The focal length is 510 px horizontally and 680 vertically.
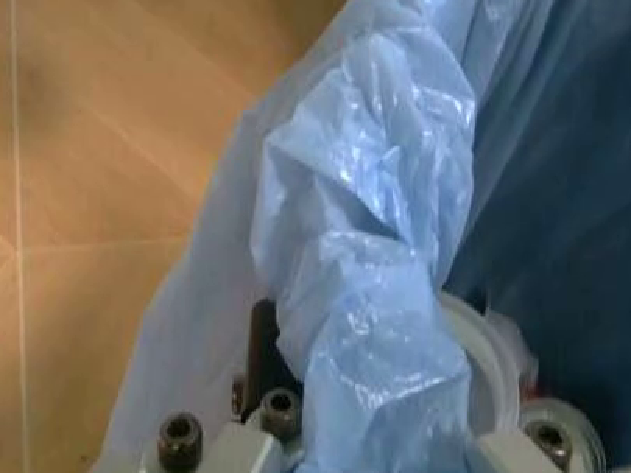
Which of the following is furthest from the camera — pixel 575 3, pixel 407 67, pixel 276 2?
pixel 276 2

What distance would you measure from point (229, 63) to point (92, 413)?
0.365 m

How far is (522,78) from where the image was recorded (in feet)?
0.603

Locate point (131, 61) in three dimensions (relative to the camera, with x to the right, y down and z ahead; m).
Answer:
(-0.208, -0.148, 0.573)

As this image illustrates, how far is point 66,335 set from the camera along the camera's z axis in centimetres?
40.4

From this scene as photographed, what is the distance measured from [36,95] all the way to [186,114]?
0.151 metres

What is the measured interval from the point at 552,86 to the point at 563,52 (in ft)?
0.037

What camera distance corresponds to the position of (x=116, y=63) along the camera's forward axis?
0.563m

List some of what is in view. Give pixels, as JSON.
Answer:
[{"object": "light-blue bag", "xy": [380, 427]}]

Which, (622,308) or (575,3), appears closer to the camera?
(575,3)

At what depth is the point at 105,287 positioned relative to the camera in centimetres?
43.6

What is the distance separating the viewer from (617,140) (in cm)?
20.5

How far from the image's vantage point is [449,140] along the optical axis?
0.115 m

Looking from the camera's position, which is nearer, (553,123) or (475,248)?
(553,123)

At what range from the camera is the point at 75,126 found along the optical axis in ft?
1.659

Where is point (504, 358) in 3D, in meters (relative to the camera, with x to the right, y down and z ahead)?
(0.077, 0.038, 0.210)

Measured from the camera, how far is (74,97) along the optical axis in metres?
0.522

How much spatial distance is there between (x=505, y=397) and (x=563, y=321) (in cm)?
6.4
